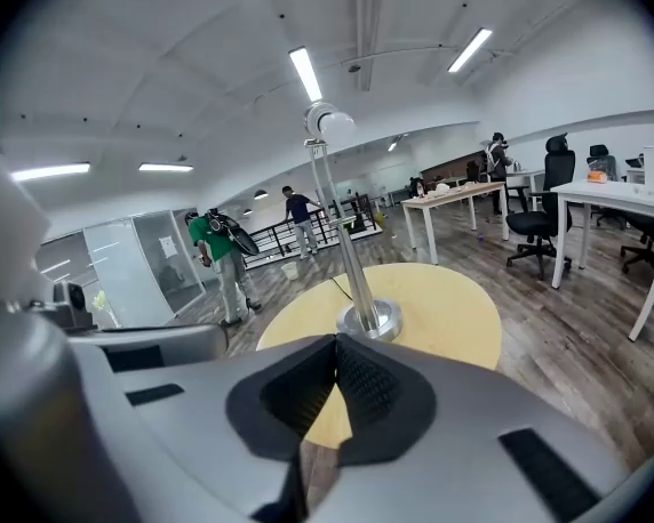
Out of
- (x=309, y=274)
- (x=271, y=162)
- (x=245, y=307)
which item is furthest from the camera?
(x=271, y=162)

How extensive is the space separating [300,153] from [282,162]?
0.478 metres

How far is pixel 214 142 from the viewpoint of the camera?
11.314ft

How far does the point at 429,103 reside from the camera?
2666mm

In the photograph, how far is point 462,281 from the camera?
1.231 ft

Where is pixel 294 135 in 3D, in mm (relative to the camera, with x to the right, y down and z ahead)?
(-792, -2940, 3434)

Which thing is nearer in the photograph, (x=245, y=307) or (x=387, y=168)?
(x=245, y=307)

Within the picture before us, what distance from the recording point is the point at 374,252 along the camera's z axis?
289.4 cm

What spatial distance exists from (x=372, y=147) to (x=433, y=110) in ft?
8.014

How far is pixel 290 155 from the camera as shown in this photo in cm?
366.3

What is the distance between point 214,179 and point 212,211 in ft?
10.300

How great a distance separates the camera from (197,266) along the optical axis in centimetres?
492.3

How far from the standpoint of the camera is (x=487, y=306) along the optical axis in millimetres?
272

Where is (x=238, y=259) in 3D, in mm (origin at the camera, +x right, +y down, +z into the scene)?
(-1197, -14, 2204)

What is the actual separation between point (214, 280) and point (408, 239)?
570.6 centimetres

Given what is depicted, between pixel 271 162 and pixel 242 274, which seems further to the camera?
pixel 271 162

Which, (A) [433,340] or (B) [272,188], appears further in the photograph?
(B) [272,188]

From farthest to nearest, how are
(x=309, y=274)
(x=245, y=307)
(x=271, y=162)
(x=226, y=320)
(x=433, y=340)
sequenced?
1. (x=271, y=162)
2. (x=309, y=274)
3. (x=245, y=307)
4. (x=226, y=320)
5. (x=433, y=340)

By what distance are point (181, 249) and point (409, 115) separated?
6523 mm

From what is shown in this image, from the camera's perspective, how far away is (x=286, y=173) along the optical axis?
3.987 meters

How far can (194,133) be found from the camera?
111.29 inches

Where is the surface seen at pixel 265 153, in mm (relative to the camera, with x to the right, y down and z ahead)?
(-1532, -2634, 3687)

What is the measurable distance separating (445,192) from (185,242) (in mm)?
6101
